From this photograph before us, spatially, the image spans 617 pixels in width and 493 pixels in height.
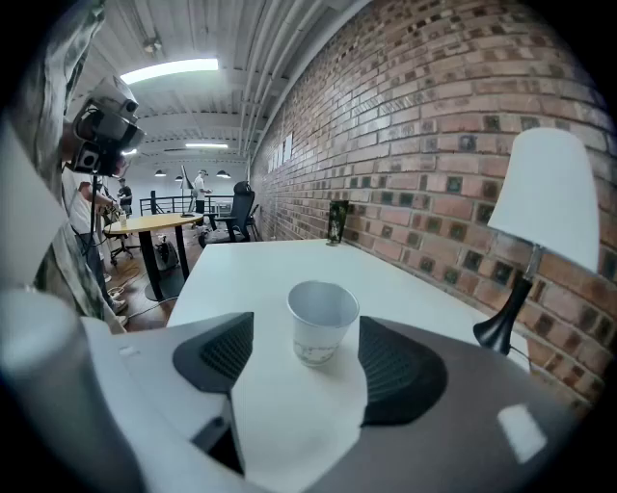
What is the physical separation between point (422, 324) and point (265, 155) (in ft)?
10.706

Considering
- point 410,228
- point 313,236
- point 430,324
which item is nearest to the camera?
point 430,324

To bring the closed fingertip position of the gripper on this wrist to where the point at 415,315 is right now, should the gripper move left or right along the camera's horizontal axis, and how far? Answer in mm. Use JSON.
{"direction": "right", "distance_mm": 224}

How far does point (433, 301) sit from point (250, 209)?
175.1 centimetres

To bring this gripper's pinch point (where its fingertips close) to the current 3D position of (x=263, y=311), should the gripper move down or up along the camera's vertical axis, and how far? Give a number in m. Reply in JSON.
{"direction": "down", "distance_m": 0.065}

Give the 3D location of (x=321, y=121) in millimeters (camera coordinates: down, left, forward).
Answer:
(-831, -91, 813)

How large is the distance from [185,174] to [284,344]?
1.690m

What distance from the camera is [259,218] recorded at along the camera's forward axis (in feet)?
10.219

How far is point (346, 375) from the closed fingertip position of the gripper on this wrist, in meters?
0.121

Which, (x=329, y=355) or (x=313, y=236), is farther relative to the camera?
(x=313, y=236)

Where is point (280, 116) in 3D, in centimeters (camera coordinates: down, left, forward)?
(-188.6, 41.2, 170.9)

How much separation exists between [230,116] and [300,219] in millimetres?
3560

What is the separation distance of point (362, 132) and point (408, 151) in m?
0.265

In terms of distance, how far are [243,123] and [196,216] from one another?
9.429 ft

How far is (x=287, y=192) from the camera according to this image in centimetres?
146.2

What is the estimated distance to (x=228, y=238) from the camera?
1.454m

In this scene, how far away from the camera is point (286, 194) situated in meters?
1.484

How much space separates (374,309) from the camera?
25.9 cm

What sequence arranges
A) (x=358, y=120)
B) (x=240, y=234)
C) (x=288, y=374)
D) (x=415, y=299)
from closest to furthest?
(x=288, y=374) < (x=415, y=299) < (x=358, y=120) < (x=240, y=234)

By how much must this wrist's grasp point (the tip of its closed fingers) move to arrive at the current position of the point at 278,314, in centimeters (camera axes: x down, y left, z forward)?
(6.7, 4.4, 12.5)

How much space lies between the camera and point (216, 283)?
289 millimetres

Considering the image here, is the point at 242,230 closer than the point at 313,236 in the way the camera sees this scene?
No

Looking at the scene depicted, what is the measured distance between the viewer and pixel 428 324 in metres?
0.209

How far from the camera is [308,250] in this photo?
0.547m

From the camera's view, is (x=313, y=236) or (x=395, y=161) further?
(x=313, y=236)

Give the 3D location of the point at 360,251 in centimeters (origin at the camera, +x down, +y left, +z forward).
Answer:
(3.2, -21.5, 58.2)

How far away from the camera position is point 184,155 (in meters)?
3.360
